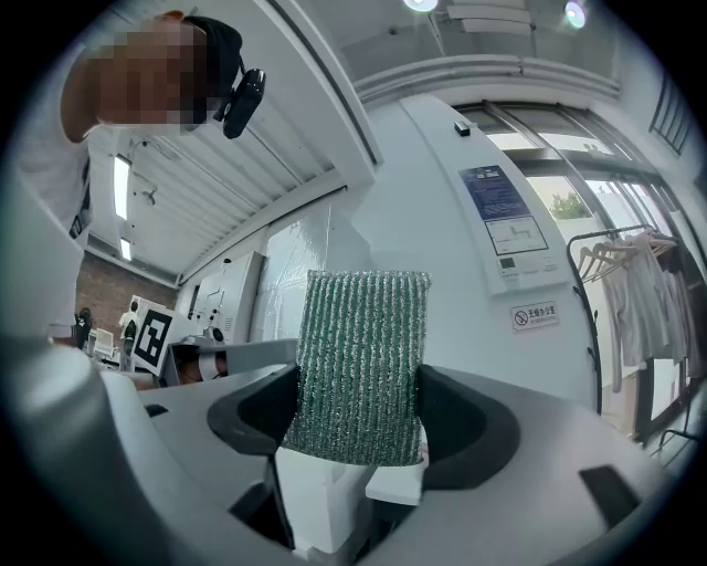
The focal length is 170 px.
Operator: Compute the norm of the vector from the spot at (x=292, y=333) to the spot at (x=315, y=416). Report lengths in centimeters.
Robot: Approximately 48.8 cm
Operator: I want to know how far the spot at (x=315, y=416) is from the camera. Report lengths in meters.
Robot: Approximately 0.074 m
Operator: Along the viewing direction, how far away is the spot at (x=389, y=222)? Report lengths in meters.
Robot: Approximately 1.031 m
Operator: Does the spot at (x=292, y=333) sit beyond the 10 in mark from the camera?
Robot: Yes
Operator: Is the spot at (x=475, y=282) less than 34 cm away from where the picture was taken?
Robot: No
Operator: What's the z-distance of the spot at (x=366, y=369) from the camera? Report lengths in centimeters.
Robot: Approximately 8.1 cm
